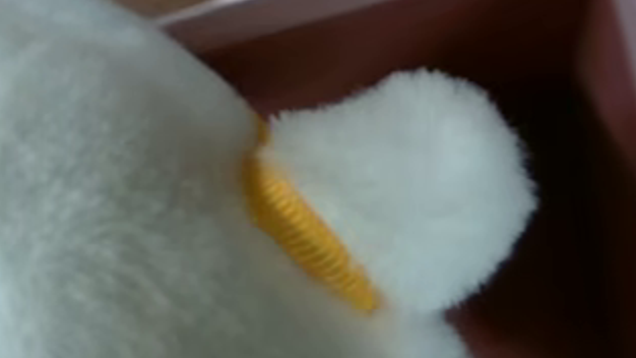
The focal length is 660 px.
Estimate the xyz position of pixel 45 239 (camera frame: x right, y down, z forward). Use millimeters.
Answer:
(-25, 5, 58)

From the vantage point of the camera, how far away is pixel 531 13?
0.114 metres

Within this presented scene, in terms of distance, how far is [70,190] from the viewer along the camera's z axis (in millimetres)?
59

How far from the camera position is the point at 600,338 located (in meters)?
0.158

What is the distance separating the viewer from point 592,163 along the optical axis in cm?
15.4

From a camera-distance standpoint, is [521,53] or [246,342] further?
[521,53]

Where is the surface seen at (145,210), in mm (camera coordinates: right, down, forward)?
(-16, 3, 60)

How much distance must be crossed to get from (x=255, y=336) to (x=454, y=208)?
0.85 inches

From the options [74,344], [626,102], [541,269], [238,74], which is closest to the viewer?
[74,344]

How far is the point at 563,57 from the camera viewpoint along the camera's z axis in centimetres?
14.0

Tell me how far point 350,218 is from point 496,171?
0.014 meters

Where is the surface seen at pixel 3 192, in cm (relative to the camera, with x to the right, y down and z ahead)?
(-3.0, 0.1, 5.9)

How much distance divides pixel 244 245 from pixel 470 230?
21mm

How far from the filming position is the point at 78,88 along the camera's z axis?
63 mm

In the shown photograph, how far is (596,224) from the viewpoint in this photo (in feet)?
0.522

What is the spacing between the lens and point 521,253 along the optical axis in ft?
0.542

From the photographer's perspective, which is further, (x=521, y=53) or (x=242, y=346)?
(x=521, y=53)

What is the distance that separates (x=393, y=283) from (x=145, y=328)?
0.024 metres

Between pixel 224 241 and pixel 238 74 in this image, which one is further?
pixel 238 74

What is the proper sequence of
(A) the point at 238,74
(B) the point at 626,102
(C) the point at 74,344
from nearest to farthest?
1. (C) the point at 74,344
2. (B) the point at 626,102
3. (A) the point at 238,74

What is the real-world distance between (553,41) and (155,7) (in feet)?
0.403

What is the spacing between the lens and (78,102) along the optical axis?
6.2 centimetres
